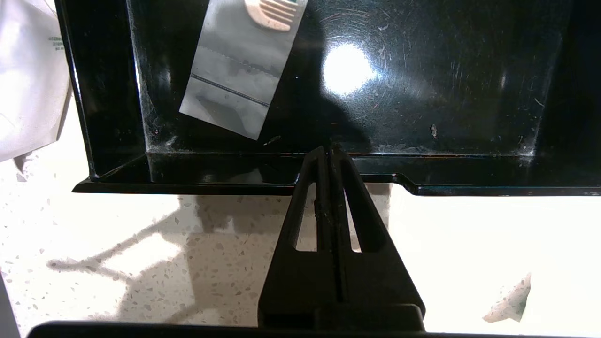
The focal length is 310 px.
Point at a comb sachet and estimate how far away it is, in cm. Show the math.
Position in the image: (239, 70)
Opposite edges: (198, 41), (282, 70)
Size in the image = sqrt((282 - 198)^2 + (70 - 41)^2) = 89 px
Real size: about 4.0 cm
Distance from the camera = focal length * real size / size in the image = 310 * 4.0 / 89 = 13.9 cm
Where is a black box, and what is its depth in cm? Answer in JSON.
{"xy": [422, 117], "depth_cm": 14.8}
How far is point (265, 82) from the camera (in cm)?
14.2
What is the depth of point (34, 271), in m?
0.182
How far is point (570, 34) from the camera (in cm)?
13.4
